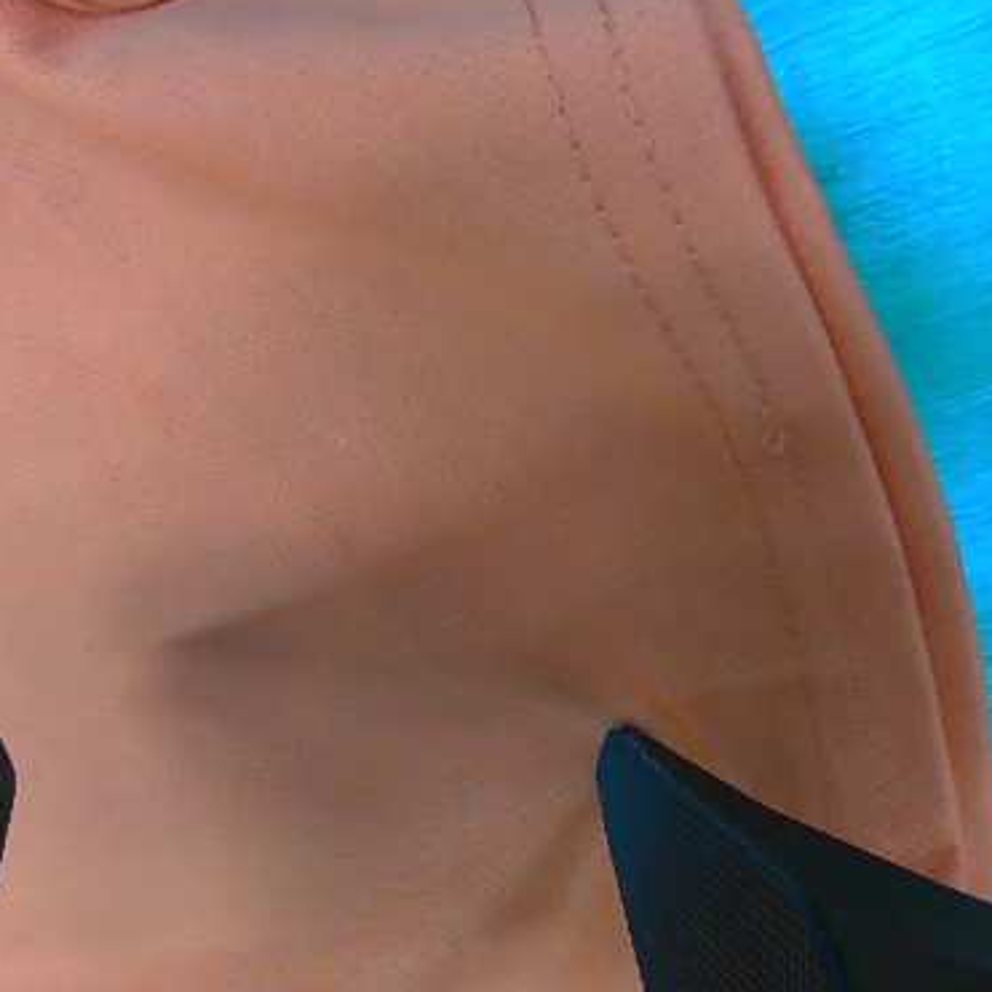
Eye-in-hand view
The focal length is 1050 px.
the orange cloth located at column 295, row 397 approach depth from the gripper tips = 0.035 m
